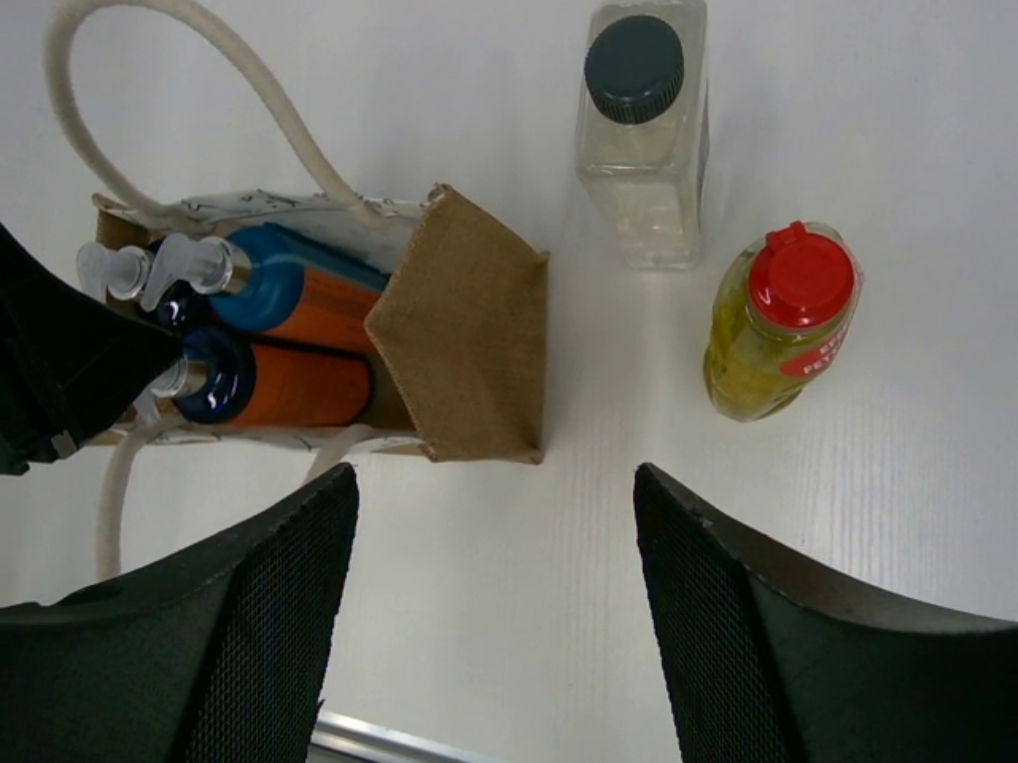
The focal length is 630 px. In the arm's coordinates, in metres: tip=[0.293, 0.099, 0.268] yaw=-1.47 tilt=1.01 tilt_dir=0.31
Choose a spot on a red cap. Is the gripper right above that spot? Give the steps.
Red cap: pixel (804, 271)
Where the gripper would land: (628, 459)
Error right in the image ≈ 0.077 m
Error up in the image ≈ 0.058 m
Image right, in the arm's axes = (cos(yaw), sin(yaw)) = (cos(-1.47), sin(-1.47)) = (0.101, -0.995)
Image up, in the arm's axes = (-sin(yaw), cos(yaw)) = (0.995, 0.101)
Move = error right · image right + error up · image up = 0.077 · (0.101, -0.995) + 0.058 · (0.995, 0.101) = (0.065, -0.071) m
Goal = tip + move = (0.293, 0.099) + (0.065, -0.071) = (0.358, 0.028) m
Distance to move = √(0.065² + (-0.071)²) = 0.096 m
Lined up (within 0.02 m)? 0.096 ≥ 0.02, so no
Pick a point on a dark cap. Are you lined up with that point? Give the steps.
Dark cap: pixel (633, 70)
Where the gripper would land: (628, 459)
Error right in the image ≈ 0.028 m
Error up in the image ≈ 0.143 m
Image right, in the arm's axes = (cos(yaw), sin(yaw)) = (cos(-1.47), sin(-1.47)) = (0.101, -0.995)
Image up, in the arm's axes = (-sin(yaw), cos(yaw)) = (0.995, 0.101)
Move = error right · image right + error up · image up = 0.028 · (0.101, -0.995) + 0.143 · (0.995, 0.101) = (0.145, -0.013) m
Goal = tip + move = (0.293, 0.099) + (0.145, -0.013) = (0.438, 0.086) m
Distance to move = √(0.145² + (-0.013)²) = 0.146 m
Lined up (within 0.02 m)? 0.146 ≥ 0.02, so no
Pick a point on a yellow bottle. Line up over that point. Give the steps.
Yellow bottle: pixel (786, 301)
Where the gripper would land: (628, 459)
Error right in the image ≈ 0.072 m
Error up in the image ≈ 0.049 m
Image right, in the arm's axes = (cos(yaw), sin(yaw)) = (cos(-1.47), sin(-1.47)) = (0.101, -0.995)
Image up, in the arm's axes = (-sin(yaw), cos(yaw)) = (0.995, 0.101)
Move = error right · image right + error up · image up = 0.072 · (0.101, -0.995) + 0.049 · (0.995, 0.101) = (0.056, -0.067) m
Goal = tip + move = (0.293, 0.099) + (0.056, -0.067) = (0.349, 0.032) m
Distance to move = √(0.056² + (-0.067)²) = 0.087 m
Lined up before moving (within 0.02 m)? 0.087 ≥ 0.02, so no
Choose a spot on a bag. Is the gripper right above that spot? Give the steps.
Bag: pixel (457, 325)
Where the gripper would land: (628, 459)
Error right in the image ≈ -0.077 m
Error up in the image ≈ 0.072 m
Image right, in the arm's axes = (cos(yaw), sin(yaw)) = (cos(-1.47), sin(-1.47)) = (0.101, -0.995)
Image up, in the arm's axes = (-sin(yaw), cos(yaw)) = (0.995, 0.101)
Move = error right · image right + error up · image up = -0.077 · (0.101, -0.995) + 0.072 · (0.995, 0.101) = (0.064, 0.084) m
Goal = tip + move = (0.293, 0.099) + (0.064, 0.084) = (0.357, 0.183) m
Distance to move = √(0.064² + 0.084²) = 0.106 m
Lined up (within 0.02 m)? 0.106 ≥ 0.02, so no
